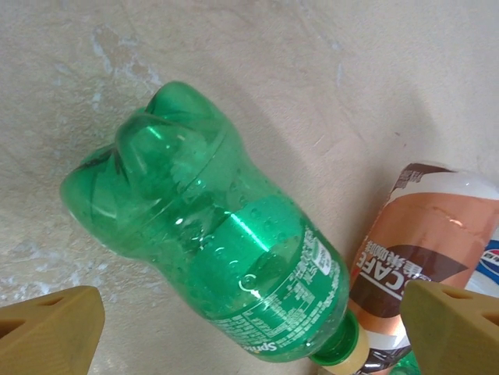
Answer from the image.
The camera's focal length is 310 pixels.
1. Splitting the photo down the middle, which half would be safe to throw away if the orange-brown-label bottle near (421, 250) is needed, right or left?
1. left 2. right
1
2. Which sits closer to the frame's right border: the orange-brown-label bottle near (421, 250) or the green bottle near (211, 250)?
1. the green bottle 2. the orange-brown-label bottle
2
3. Would it be a mistake to say the green bottle near (211, 250) is farther from the camera than the orange-brown-label bottle near (421, 250)?
1. yes 2. no
1
